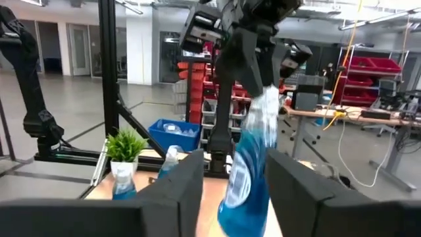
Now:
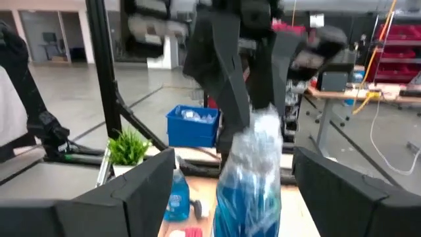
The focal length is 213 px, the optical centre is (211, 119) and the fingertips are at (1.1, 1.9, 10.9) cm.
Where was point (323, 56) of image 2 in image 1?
[297, 62]
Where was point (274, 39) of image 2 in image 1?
[274, 48]
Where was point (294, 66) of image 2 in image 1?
[282, 66]
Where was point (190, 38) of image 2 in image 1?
[226, 42]
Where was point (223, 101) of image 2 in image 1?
[245, 79]
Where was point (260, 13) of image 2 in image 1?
[266, 32]
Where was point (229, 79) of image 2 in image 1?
[251, 66]
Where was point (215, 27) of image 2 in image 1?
[244, 36]
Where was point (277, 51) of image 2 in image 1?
[275, 54]
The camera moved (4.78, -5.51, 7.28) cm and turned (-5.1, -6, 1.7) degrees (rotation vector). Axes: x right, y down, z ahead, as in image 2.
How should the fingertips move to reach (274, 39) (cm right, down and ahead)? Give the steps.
Same point in image 1: (274, 48)
Lens distortion: small
With the camera's turn undone = (274, 48) rotated by (5.1, 6, -1.7) degrees = (299, 21)
Parallax in x = 299 - 274 = 25 px
Pixels from centre = 299 - 211 = 88 px
Depth = (focal length * move right - pixels from centre * move ahead) / parallax = (213 * 4.78 - 88 * 7.28) / 25 = (1018.14 - 640.64) / 25 = 377.5 / 25 = 15.1 cm
Right of the camera = (x - centre x) * depth / focal length = (274 - 211) * 15.1 / 213 = 4.5 cm
Down from the camera = (y - centre y) * depth / focal length = (39 - 119) * 15.1 / 213 = -5.7 cm
From the fingertips = (right, down, depth) - fingertips = (4.5, -5.7, 15.1) - (1.1, 1.9, 10.9) = (3.4, -7.6, 4.2) cm
Between the fingers? no
